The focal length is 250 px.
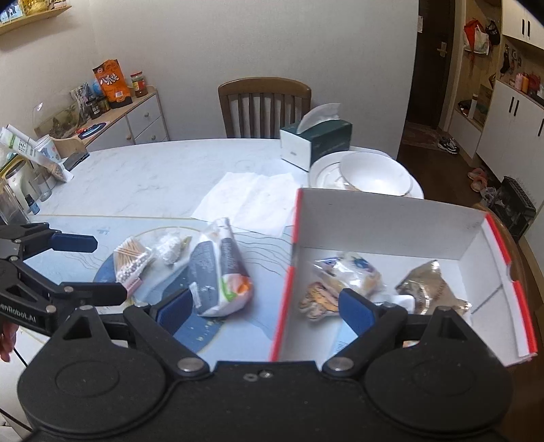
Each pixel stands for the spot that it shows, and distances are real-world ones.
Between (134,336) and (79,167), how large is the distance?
0.825m

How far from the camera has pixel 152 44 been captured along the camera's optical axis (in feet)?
2.935

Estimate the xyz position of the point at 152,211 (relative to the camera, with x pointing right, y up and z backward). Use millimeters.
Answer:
(-219, 40, -448)

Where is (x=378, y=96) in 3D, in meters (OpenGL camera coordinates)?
(0.530, 0.649, -0.999)

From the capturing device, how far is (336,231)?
331 mm

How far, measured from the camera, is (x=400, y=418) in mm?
33

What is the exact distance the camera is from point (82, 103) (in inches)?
33.97

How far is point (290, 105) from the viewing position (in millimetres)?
1064

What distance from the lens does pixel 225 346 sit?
27.4 centimetres

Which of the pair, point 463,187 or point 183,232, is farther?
point 463,187

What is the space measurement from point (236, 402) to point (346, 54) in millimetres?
1228

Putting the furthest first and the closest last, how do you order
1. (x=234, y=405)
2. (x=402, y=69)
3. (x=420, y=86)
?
(x=420, y=86) → (x=402, y=69) → (x=234, y=405)

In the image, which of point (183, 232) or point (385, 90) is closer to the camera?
point (183, 232)

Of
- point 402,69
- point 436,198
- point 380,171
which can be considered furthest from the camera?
point 436,198

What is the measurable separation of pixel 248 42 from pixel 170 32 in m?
0.392

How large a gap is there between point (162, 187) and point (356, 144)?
1058mm

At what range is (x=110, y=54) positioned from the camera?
35.91 inches

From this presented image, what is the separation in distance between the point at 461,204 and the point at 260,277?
6.277 ft

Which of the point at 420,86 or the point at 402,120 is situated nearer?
the point at 402,120

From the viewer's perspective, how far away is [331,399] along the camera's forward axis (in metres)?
0.042

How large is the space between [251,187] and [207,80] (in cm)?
91.8

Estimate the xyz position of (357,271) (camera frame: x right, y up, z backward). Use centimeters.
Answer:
(10.0, -4.3, -26.5)

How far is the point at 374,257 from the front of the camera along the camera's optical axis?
13.57 inches
